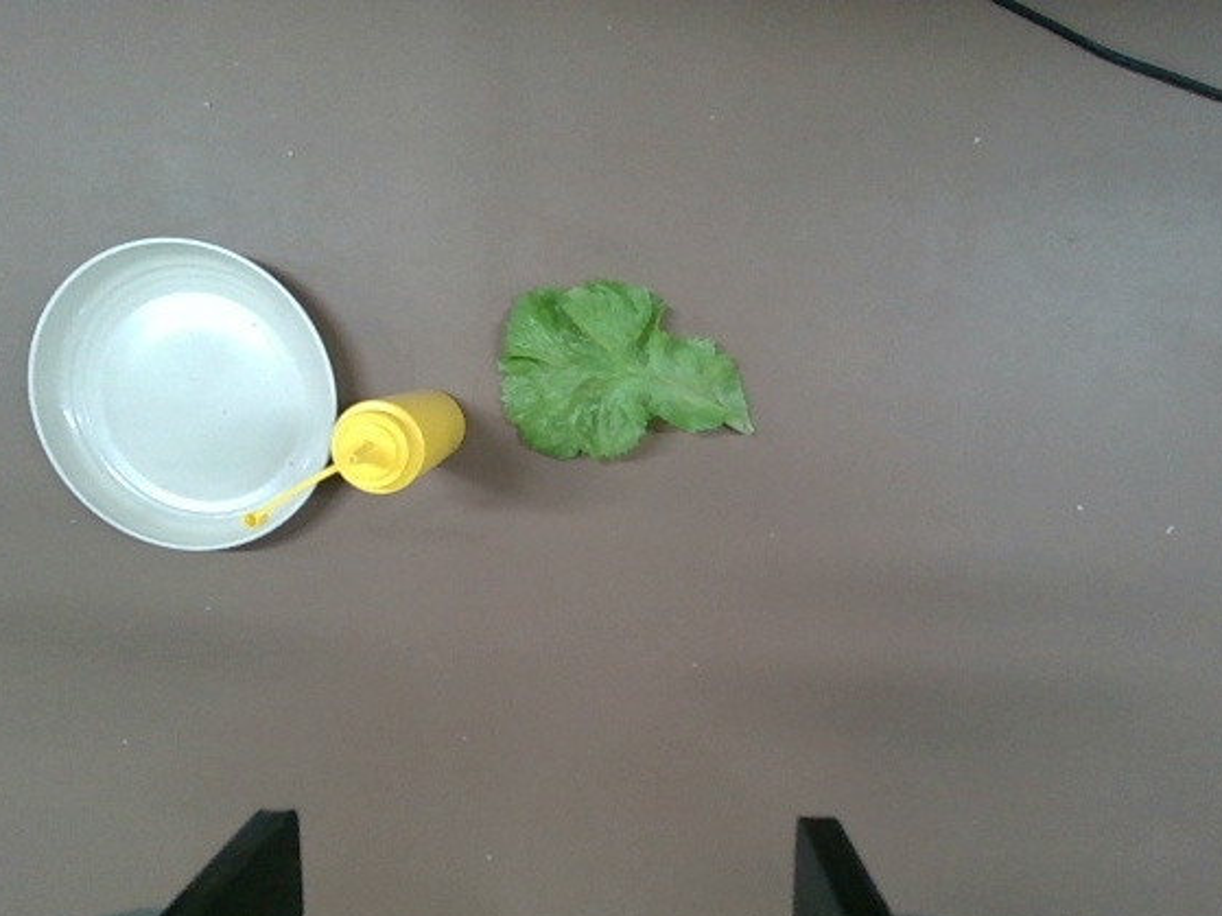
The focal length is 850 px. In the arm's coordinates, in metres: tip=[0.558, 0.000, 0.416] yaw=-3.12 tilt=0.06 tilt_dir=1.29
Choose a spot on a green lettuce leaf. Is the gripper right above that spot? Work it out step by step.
Green lettuce leaf: pixel (617, 372)
Where the gripper would land: (599, 512)
Error right in the image ≈ 0.014 m
Error up in the image ≈ 0.093 m
Image right, in the arm's axes = (cos(yaw), sin(yaw)) = (cos(-3.12), sin(-3.12)) = (-1.000, -0.022)
Image up, in the arm's axes = (-sin(yaw), cos(yaw)) = (0.022, -1.000)
Move = error right * image right + error up * image up = 0.014 * (-1.000, -0.022) + 0.093 * (0.022, -1.000) = (-0.012, -0.093) m
Target = tip + move = (0.558, 0.000) + (-0.012, -0.093) = (0.546, -0.093) m
Length of the move = sqrt((-0.012)^2 + (-0.093)^2) = 0.094 m
Lined up (within 0.02 m)? 0.094 >= 0.02, so no
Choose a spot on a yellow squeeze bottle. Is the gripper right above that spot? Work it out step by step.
Yellow squeeze bottle: pixel (398, 444)
Where the gripper would land: (599, 512)
Error right in the image ≈ -0.095 m
Error up in the image ≈ 0.058 m
Image right, in the arm's axes = (cos(yaw), sin(yaw)) = (cos(-3.12), sin(-3.12)) = (-1.000, -0.022)
Image up, in the arm's axes = (-sin(yaw), cos(yaw)) = (0.022, -1.000)
Move = error right * image right + error up * image up = -0.095 * (-1.000, -0.022) + 0.058 * (0.022, -1.000) = (0.096, -0.056) m
Target = tip + move = (0.558, 0.000) + (0.096, -0.056) = (0.654, -0.056) m
Length of the move = sqrt(0.096^2 + (-0.056)^2) = 0.111 m
Lined up (within 0.02 m)? 0.111 >= 0.02, so no
